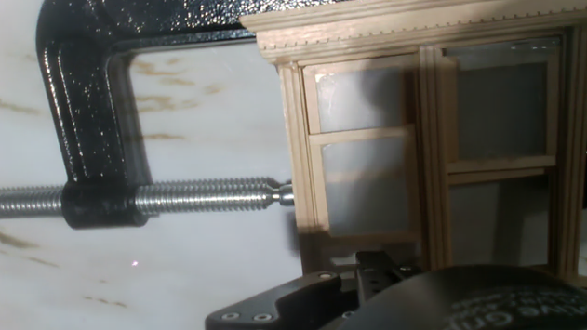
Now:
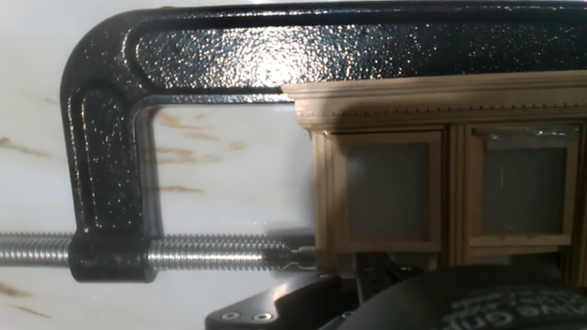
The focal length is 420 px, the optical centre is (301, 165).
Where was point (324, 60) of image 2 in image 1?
out of view
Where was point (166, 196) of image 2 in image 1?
[150, 144]
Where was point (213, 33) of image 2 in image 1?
out of view
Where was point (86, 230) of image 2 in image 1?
[75, 179]
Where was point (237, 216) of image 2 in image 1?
[220, 160]
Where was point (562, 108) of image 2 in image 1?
[536, 17]
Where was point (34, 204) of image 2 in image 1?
[30, 160]
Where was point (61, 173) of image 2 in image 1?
[50, 128]
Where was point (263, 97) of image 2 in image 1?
[228, 33]
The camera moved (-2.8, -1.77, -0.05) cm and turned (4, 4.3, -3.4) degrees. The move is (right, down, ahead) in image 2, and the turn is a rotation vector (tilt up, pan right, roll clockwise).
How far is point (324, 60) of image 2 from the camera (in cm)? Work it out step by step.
Match in image 1: out of view, so can't triangulate
Depth: about 20.1 cm
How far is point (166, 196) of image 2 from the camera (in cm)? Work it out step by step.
Match in image 1: (150, 144)
Lens distortion: small
Corrected for the turn = (150, 144) rotated by (-4, -4.3, 3.4) degrees = (114, 163)
Disparity in x = 114 - 166 = -52 px
Pixels from centre = 114 - 301 = -187 px
Depth = (focal length * move right - pixels from centre * move ahead) / disparity = (420 * (-2.8) - (-187) * (-0.05)) / (-52) = (-1176 - 9.35) / (-52) = -1185.35 / (-52) = 22.8 cm
